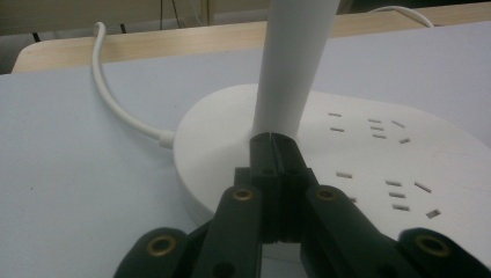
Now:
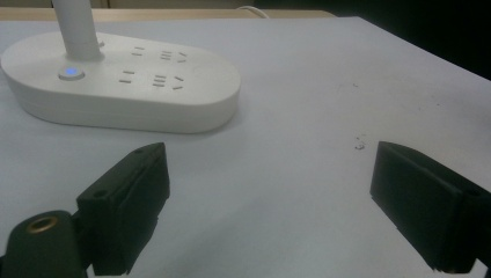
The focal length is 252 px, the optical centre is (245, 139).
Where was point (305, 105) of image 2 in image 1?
out of view
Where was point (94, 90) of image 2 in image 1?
hidden
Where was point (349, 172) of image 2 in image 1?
out of view
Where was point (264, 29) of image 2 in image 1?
[445, 47]
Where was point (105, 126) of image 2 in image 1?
hidden
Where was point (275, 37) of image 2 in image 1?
[466, 60]
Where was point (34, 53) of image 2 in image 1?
[209, 137]
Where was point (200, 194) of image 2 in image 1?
out of view
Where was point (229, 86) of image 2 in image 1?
out of view
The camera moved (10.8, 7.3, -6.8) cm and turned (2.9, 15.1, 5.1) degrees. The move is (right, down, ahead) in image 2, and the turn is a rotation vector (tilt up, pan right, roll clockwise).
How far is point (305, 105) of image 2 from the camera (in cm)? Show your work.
Match in image 1: out of view, so can't triangulate
Depth by eye ~ 27.2 cm
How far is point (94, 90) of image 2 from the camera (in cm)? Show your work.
Match in image 1: hidden, so can't triangulate
Depth by eye ~ 17.4 cm
